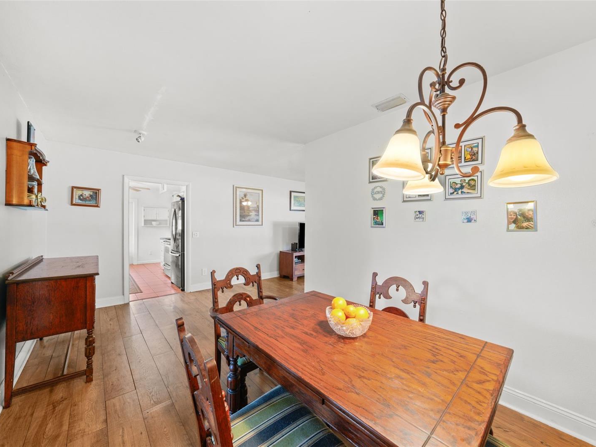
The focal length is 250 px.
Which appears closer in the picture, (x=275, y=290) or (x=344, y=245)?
(x=344, y=245)

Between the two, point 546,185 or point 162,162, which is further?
point 162,162

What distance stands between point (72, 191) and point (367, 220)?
403 cm

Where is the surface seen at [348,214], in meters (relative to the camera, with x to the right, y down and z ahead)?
(0.58, -0.11, 2.90)

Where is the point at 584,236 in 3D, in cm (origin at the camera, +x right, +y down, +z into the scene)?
(176, 8, 157)

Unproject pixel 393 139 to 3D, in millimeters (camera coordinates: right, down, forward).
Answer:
(393, -351, 1039)

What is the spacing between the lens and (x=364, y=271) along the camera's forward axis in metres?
2.71

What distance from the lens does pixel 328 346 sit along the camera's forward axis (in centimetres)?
116

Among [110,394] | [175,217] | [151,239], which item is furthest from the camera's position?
[151,239]

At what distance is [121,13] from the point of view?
1.33 meters

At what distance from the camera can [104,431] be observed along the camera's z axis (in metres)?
1.53

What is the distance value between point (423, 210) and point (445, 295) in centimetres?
75

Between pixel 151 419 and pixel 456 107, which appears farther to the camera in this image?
pixel 456 107

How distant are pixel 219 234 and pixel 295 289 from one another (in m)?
1.85

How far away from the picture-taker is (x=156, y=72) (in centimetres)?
184

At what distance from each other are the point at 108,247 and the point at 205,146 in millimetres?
2130

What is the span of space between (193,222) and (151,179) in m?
1.00

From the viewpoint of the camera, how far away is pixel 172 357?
237cm

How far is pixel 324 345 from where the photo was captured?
1.17 metres

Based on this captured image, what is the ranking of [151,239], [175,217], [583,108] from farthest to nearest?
[151,239], [175,217], [583,108]

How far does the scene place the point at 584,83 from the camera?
157cm

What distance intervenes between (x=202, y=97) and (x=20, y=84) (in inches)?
55.7

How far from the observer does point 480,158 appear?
1932 mm
